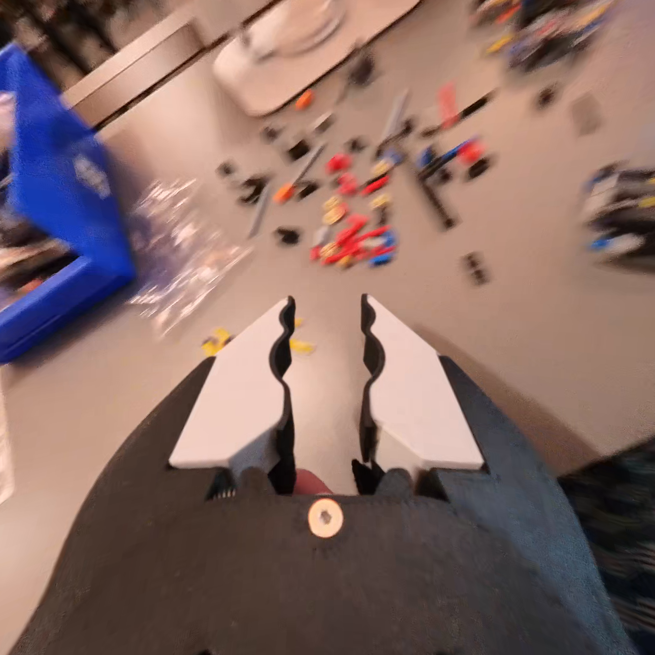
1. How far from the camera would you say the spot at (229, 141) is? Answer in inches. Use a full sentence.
From the lens, the spot at (229, 141) is about 12.1 in away.
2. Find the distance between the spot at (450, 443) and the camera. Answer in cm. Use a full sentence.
The spot at (450, 443) lies at roughly 6.6 cm from the camera.
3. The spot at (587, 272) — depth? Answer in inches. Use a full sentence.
In camera coordinates, the spot at (587, 272) has a depth of 6.6 in.
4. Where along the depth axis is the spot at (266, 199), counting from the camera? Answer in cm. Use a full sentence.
The range from the camera to the spot at (266, 199) is 26.4 cm.
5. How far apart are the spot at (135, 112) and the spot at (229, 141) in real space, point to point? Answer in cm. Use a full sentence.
The direct distance between the spot at (135, 112) and the spot at (229, 141) works out to 19.9 cm.
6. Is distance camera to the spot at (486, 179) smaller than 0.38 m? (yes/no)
yes
